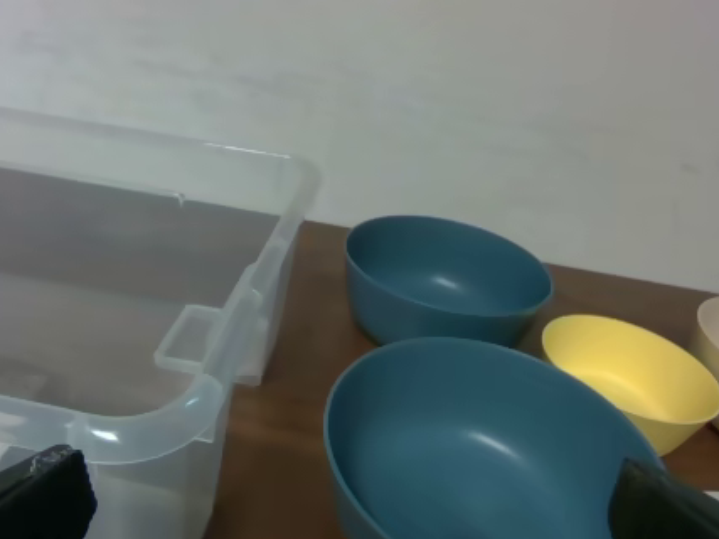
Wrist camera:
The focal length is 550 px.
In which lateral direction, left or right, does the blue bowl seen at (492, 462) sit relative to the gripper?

Right.

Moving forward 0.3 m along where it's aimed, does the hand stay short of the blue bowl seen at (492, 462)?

No.

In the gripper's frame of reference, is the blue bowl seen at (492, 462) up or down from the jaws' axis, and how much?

Down 0.159 m.

